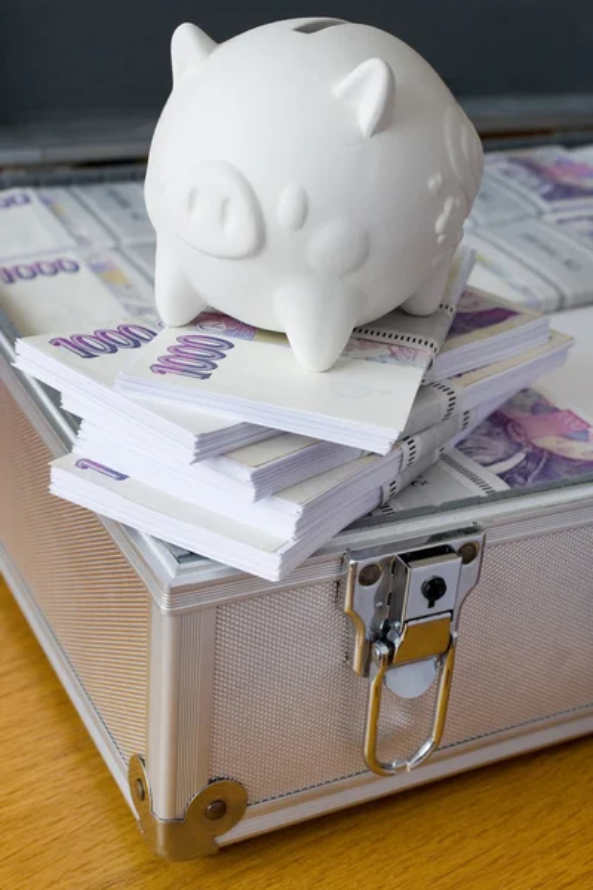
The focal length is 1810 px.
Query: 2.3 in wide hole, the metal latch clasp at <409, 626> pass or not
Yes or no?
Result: yes
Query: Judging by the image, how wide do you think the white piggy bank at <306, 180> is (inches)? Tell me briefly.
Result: 3.4 in wide.
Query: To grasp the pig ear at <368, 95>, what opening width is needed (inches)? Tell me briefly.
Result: Something like 0.6 in.
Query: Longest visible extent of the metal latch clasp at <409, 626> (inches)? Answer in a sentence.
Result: It comes to about 2.5 in.
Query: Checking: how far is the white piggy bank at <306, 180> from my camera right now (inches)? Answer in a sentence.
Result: It's about 18.1 in away.
